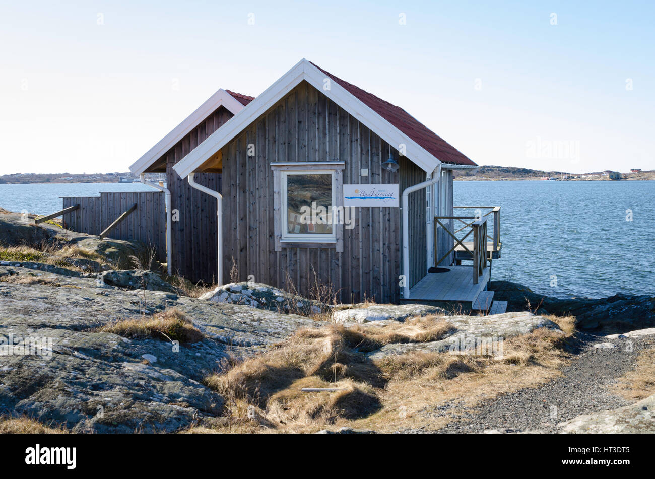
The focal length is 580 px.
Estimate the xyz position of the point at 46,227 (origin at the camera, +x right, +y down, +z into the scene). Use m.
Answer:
(-7.98, -0.34, 16.44)

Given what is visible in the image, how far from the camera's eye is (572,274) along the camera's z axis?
93.6ft

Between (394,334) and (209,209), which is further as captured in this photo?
(209,209)

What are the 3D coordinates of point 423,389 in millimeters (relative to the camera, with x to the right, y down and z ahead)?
(1096, 1706, 6570)

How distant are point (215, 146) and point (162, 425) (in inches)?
331

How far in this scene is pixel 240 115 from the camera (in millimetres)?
12188

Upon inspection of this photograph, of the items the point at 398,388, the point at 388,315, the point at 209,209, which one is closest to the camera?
the point at 398,388

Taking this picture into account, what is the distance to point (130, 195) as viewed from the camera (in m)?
19.4

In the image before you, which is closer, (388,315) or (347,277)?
(388,315)

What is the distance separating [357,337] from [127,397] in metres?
3.78

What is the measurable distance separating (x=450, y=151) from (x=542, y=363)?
426 inches

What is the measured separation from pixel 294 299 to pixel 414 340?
120 inches

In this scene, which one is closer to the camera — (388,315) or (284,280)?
(388,315)

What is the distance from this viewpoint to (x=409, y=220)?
13148 millimetres

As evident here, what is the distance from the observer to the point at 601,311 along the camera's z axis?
1694 cm

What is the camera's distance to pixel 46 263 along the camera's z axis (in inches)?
438

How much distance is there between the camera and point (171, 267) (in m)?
16.4

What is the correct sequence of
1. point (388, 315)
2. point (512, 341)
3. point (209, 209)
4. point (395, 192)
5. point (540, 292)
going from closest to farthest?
1. point (512, 341)
2. point (388, 315)
3. point (395, 192)
4. point (209, 209)
5. point (540, 292)

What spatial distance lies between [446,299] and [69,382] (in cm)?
840

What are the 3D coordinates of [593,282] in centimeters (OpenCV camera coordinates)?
(1208, 197, 2628)

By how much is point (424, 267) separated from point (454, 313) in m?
3.30

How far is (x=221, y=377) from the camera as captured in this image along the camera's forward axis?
20.5 feet

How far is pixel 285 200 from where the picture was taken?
1270 centimetres
